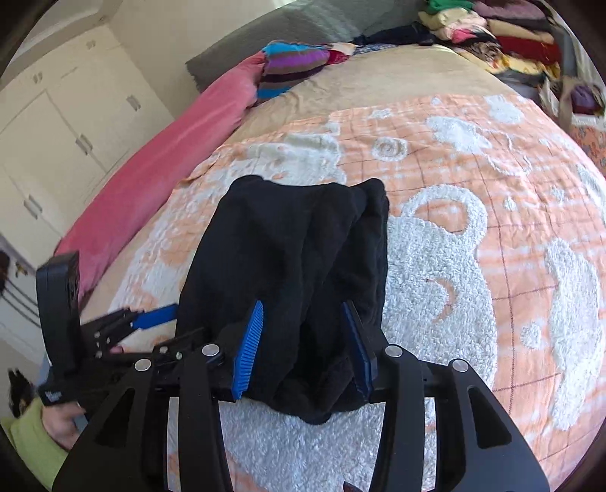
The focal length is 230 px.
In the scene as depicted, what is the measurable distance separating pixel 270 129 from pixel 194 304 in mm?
570

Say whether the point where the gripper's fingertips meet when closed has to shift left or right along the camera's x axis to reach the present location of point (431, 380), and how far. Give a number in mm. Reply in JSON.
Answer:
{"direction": "right", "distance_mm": 45}

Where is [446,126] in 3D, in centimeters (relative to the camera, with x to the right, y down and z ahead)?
(24.5, -20.7, 29.5)

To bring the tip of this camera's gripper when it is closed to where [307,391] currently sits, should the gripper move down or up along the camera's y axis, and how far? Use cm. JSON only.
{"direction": "down", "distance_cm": 5.8}

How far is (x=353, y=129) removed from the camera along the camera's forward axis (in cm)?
39.8

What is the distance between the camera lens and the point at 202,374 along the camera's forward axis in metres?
0.061

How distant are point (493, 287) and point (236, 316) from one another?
21.5 centimetres

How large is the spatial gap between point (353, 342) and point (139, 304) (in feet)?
1.392

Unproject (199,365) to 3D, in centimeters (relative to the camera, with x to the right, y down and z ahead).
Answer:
(-3.4, 3.9, 6.5)

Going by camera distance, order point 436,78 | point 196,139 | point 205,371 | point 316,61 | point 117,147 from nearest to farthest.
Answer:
1. point 205,371
2. point 436,78
3. point 196,139
4. point 316,61
5. point 117,147

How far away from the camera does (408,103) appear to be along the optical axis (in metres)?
0.398

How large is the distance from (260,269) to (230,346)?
0.353 ft

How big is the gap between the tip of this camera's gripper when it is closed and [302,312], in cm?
2.9

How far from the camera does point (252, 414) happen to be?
6.30 inches

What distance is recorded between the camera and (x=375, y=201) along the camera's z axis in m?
0.209

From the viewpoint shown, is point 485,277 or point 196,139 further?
point 196,139

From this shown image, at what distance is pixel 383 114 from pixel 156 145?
720 millimetres

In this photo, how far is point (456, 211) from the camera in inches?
7.96

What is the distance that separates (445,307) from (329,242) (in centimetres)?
11.0

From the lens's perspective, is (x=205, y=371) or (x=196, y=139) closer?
(x=205, y=371)

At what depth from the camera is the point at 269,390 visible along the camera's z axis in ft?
0.428

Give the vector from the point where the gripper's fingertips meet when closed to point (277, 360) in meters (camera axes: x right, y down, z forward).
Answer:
(-0.016, 0.036, 0.008)

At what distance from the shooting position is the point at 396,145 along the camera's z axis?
1.002ft

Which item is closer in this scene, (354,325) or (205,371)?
(205,371)

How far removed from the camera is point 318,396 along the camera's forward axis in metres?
0.129

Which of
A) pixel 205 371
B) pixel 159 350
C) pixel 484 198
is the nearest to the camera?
pixel 205 371

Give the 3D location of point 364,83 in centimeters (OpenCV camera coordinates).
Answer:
(20.6, -53.9, 59.9)
